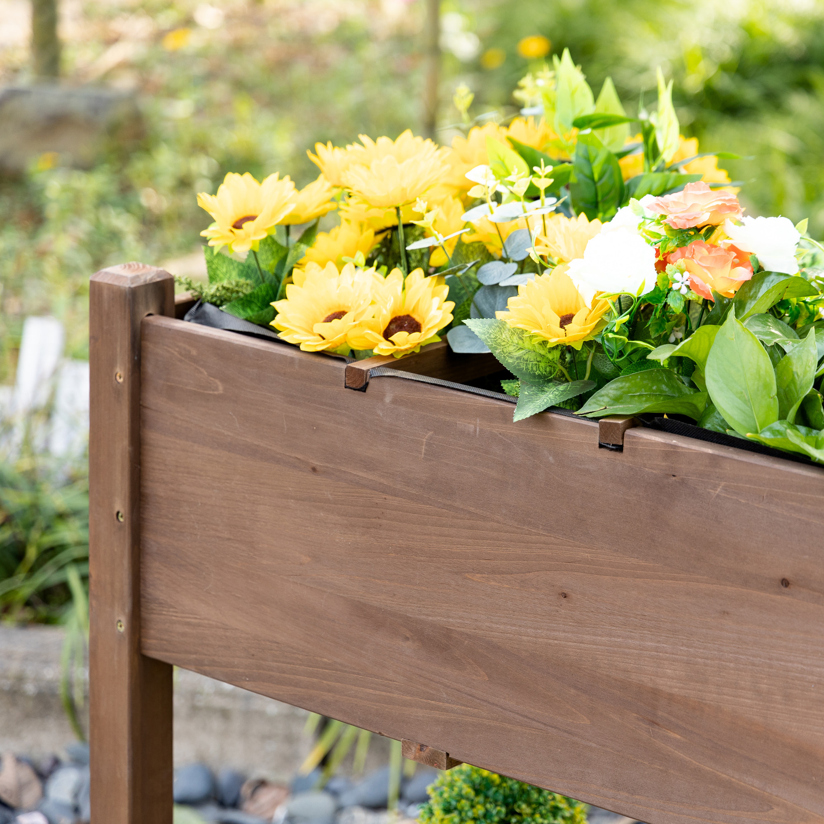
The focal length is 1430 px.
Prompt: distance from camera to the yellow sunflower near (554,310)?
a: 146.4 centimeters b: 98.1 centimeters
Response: b: 98.1 centimeters

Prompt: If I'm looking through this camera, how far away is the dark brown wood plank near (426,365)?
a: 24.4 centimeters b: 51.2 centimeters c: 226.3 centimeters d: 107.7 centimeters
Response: d: 107.7 centimeters

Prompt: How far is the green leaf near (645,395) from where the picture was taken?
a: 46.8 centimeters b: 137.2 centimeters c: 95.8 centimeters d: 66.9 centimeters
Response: c: 95.8 centimeters

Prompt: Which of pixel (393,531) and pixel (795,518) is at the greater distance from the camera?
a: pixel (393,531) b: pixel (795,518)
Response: a: pixel (393,531)

